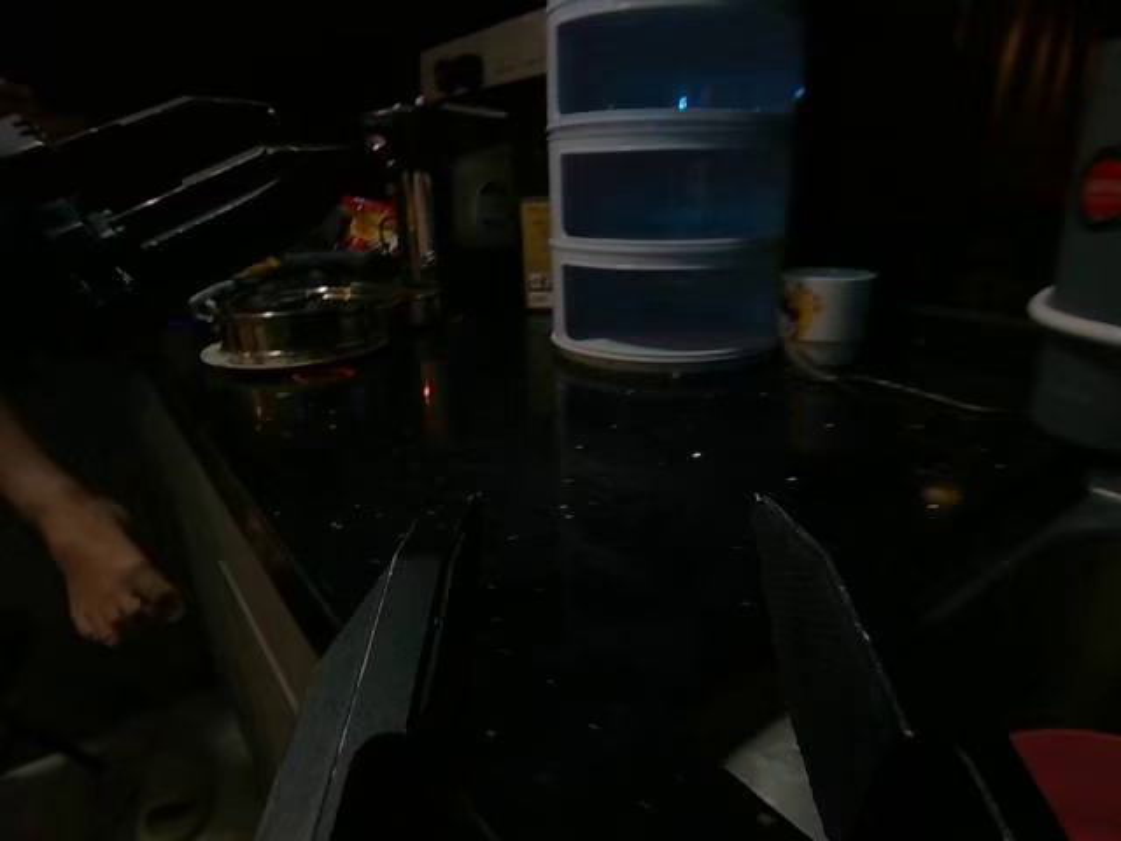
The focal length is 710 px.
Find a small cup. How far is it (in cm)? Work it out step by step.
Position in the image: (827, 298)
Endpoints: (787, 317), (866, 317)
Size in pixels = 866 - 787 = 79 px
True size: about 6.9 cm
Distance from the camera = focal length * true size / size in pixels = 710 * 6.9 / 79 = 62.0 cm
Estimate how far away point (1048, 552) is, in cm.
34.7
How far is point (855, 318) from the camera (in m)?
0.647
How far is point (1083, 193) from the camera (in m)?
0.424
